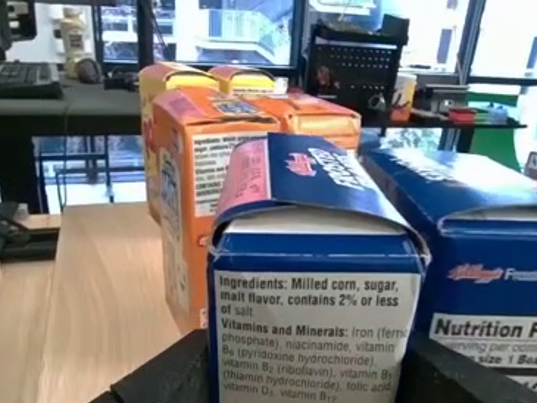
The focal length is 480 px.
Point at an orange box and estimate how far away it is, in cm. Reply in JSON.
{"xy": [309, 116], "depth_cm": 22.5}
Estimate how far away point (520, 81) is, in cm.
443.3
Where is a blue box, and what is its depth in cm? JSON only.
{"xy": [317, 258], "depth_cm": 8.0}
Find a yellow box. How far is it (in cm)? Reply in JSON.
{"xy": [242, 80], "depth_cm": 36.1}
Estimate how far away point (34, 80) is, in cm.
103.8
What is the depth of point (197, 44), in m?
3.447
